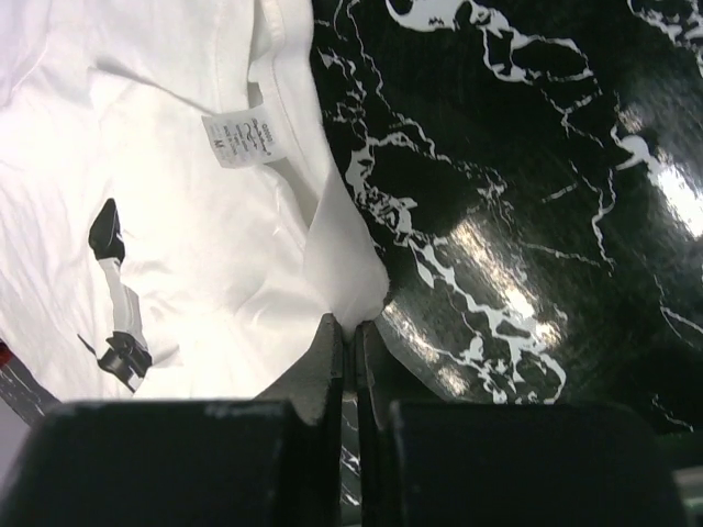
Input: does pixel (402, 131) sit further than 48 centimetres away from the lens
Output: No
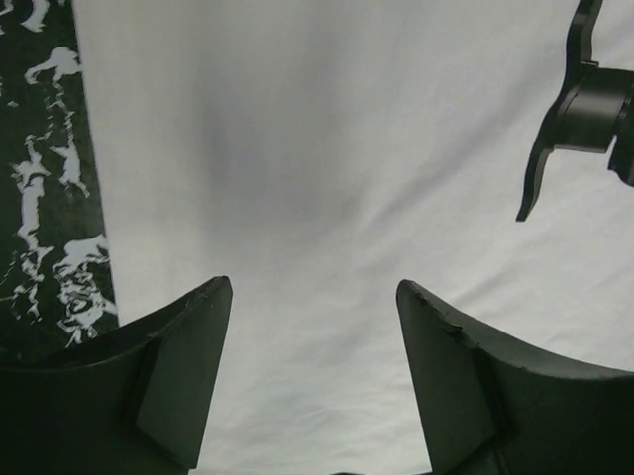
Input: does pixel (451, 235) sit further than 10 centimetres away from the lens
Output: Yes
